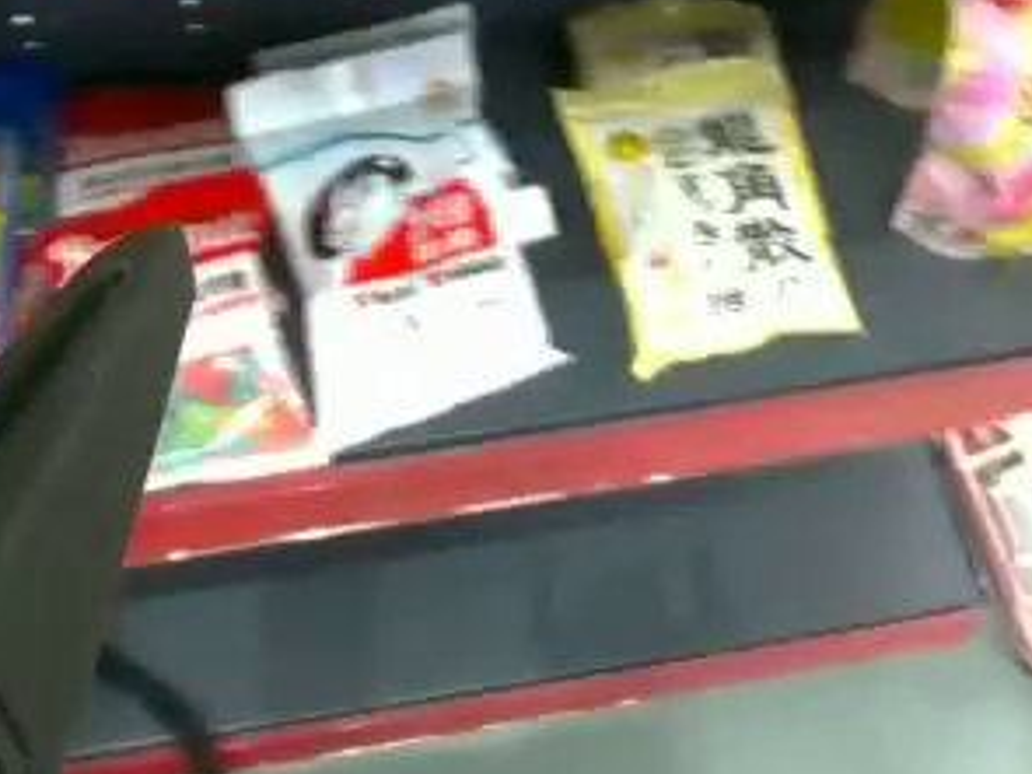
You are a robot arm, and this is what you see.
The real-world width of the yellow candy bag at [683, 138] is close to 13.5 cm.
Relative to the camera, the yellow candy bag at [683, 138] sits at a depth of 69.1 cm.
